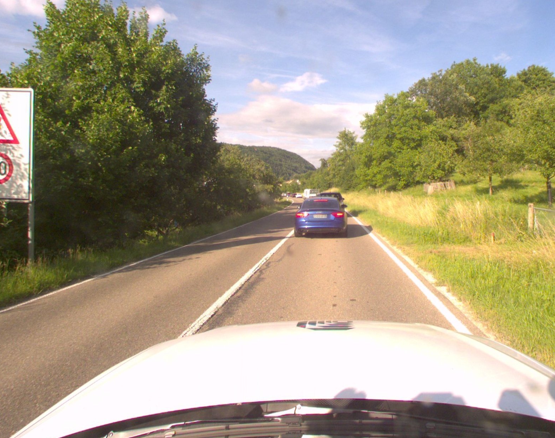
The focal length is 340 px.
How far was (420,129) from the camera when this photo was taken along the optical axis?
131 feet

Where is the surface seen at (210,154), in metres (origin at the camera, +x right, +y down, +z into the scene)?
(-2.64, -2.61, 14.32)

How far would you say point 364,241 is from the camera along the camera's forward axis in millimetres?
10373

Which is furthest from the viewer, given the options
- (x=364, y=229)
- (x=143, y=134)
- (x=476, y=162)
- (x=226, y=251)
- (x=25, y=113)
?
(x=476, y=162)

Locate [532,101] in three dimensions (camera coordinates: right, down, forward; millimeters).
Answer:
(10762, -4867, 12863)

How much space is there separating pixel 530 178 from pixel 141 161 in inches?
1066

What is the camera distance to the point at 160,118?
45.1ft

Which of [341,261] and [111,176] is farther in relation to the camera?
[111,176]

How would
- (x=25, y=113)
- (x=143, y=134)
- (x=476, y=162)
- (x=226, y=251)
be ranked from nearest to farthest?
(x=25, y=113), (x=226, y=251), (x=143, y=134), (x=476, y=162)

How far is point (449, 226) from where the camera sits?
1066 centimetres

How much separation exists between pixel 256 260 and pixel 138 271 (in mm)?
2334

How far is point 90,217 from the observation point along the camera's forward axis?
35.1 feet

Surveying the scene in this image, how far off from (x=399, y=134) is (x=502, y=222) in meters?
30.2

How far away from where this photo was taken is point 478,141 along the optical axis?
832 inches

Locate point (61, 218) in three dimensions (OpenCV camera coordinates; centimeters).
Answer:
(-555, -7, 982)

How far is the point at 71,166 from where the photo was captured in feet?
31.6

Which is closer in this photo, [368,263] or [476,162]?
[368,263]

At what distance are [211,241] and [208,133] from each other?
474 centimetres

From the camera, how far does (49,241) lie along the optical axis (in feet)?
33.4

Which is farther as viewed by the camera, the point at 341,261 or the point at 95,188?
the point at 95,188

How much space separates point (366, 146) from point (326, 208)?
29172 millimetres

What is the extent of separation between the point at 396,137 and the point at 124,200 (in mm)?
34951

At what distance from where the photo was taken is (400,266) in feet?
22.1
